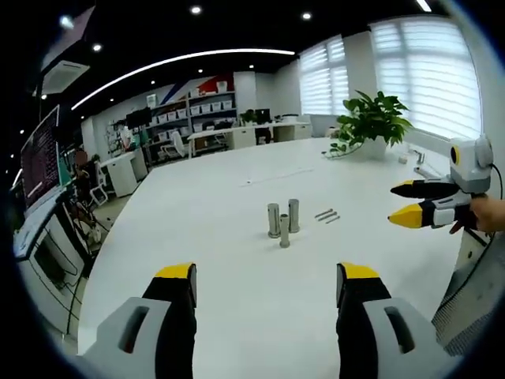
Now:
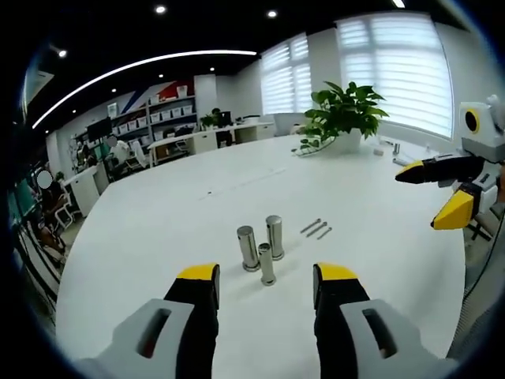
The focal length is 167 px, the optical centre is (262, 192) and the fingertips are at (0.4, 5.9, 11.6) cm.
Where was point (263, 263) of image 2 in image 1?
[282, 231]
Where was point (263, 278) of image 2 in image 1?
[281, 242]
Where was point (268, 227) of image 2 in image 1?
[289, 206]
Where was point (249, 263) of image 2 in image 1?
[273, 231]
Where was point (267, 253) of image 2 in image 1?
[285, 222]
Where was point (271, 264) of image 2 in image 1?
[287, 232]
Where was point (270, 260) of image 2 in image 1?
[287, 229]
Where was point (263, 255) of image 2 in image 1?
[282, 222]
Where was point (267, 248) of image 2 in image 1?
[286, 217]
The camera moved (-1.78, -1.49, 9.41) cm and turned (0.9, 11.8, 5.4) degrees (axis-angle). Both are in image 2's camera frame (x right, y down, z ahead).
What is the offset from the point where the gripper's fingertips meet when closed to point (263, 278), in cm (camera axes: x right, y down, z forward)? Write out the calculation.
Match in image 1: (281, 242)
Lens distortion: too large to triangulate
Depth by eye ≈ 18.5 cm
Right of the camera ≈ 0.2 cm
Down from the camera ≈ 10.5 cm
Offset = (right, down, depth) - fingertips = (0.2, 10.5, 18.5) - (0.4, 5.9, 11.6) = (-0.2, 4.6, 6.9) cm
Between the fingers? no
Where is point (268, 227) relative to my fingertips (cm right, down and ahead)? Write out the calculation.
Match in image 1: (289, 206)
Lens distortion: small
Corrected for the turn = (289, 206) rotated by (-0.9, -11.8, -5.4) degrees = (256, 207)
Shift in y = 207 - 227 = -20 px
Pixels from centre = 207 - 192 = 15 px
Depth = (focal length × move down - pixels from centre × move ahead) / shift = (167 × (-1.49) - 15 × 9.41) / (-20) = (-248.83 - 141.15) / (-20) = -389.98 / (-20) = 19.5 cm
Right of the camera ≈ 0.8 cm
Down from the camera ≈ 4.2 cm
Offset = (right, down, depth) - fingertips = (0.8, 4.2, 19.5) - (0.4, 5.9, 11.6) = (0.4, -1.7, 7.9) cm
Between the fingers? no
